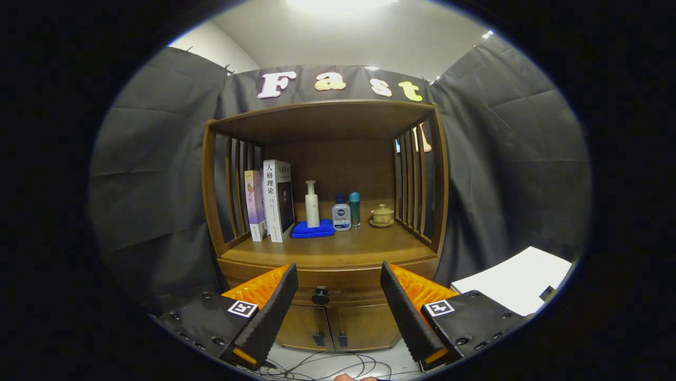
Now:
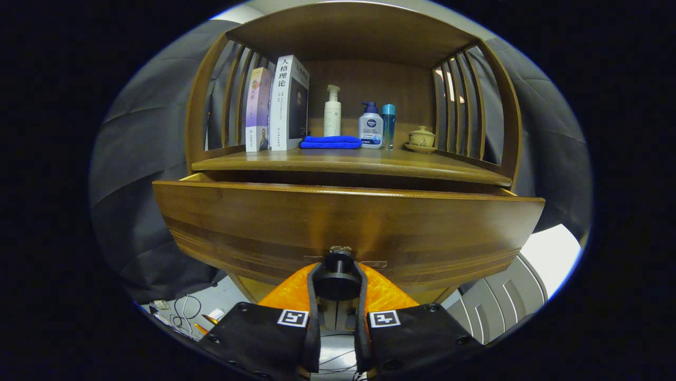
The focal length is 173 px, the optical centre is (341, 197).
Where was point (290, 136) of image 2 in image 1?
[283, 230]
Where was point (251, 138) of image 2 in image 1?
[255, 232]
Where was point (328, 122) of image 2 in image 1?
[309, 213]
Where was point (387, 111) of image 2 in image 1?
[353, 199]
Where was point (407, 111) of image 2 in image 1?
[371, 189]
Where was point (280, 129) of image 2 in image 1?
[276, 227]
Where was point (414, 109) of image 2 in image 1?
[377, 186]
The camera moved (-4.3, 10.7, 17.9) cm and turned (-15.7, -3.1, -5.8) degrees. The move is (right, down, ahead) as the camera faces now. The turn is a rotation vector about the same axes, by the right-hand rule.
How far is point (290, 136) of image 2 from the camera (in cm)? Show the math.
Same point in image 1: (283, 230)
Lens distortion: too large to triangulate
Depth by eye ~ 33.9 cm
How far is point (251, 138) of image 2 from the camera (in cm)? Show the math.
Same point in image 1: (255, 232)
Lens distortion: too large to triangulate
Depth by eye ~ 31.5 cm
